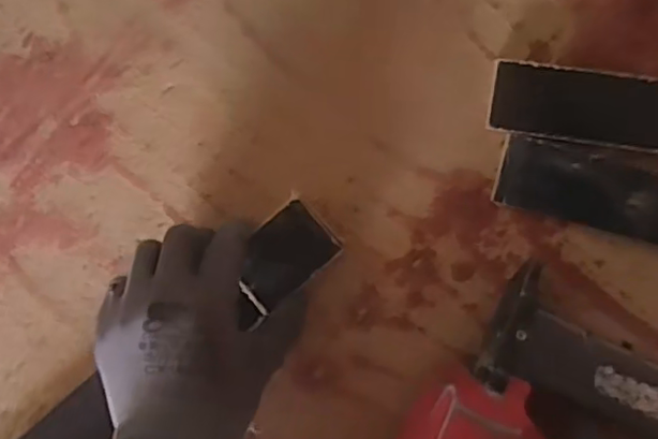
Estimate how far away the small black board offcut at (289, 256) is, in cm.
42.4
